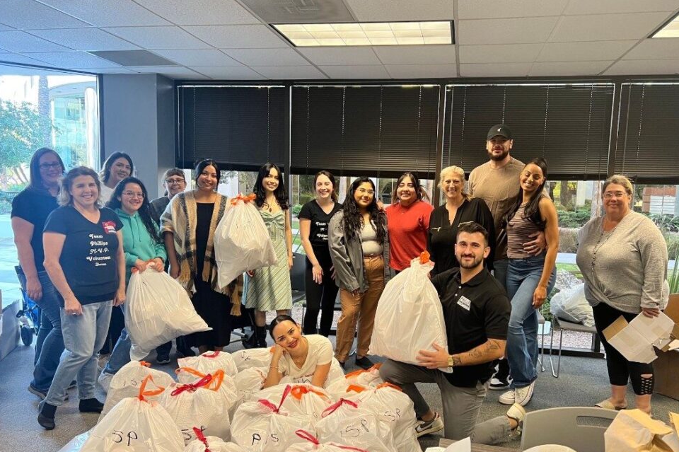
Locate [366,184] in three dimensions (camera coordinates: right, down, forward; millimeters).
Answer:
(197, -300, 3618)

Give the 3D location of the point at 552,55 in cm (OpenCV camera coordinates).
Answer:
(152, -121, 356)

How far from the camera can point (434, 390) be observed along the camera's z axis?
11.4ft

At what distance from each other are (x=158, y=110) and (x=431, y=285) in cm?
348

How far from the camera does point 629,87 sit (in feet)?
13.6

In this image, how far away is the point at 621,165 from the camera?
13.8 feet

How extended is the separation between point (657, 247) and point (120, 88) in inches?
180

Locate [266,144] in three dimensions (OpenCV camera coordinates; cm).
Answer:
(-72, -80, 493)

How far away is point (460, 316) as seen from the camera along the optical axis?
2325 millimetres

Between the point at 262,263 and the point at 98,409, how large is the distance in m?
1.32

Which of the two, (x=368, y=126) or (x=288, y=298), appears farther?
(x=368, y=126)

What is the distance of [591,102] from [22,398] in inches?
188

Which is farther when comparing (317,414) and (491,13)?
(491,13)

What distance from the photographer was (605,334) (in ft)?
9.81

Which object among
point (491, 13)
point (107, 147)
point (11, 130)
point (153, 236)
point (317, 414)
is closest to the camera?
point (317, 414)

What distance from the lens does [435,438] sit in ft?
9.16

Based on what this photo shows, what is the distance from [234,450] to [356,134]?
3447 millimetres

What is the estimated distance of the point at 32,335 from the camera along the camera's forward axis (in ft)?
14.0

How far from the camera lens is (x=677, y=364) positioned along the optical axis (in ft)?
11.3

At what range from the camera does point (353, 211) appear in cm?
362

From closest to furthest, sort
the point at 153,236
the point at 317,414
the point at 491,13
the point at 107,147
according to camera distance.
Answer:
the point at 317,414
the point at 491,13
the point at 153,236
the point at 107,147

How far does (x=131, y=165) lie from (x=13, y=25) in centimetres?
111

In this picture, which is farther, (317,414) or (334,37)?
(334,37)
